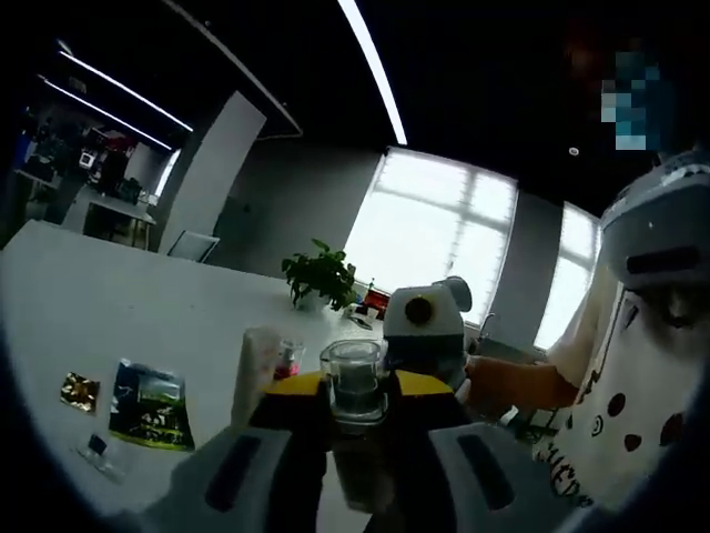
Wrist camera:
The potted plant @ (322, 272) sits 1.05 meters from the camera.
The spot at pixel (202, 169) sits 2.16 meters from the camera.
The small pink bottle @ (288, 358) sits 0.24 meters from the camera.
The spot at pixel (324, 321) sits 1.03 meters from the camera.
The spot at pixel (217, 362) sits 0.37 meters from the camera.
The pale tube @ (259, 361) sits 0.19 meters from the camera.
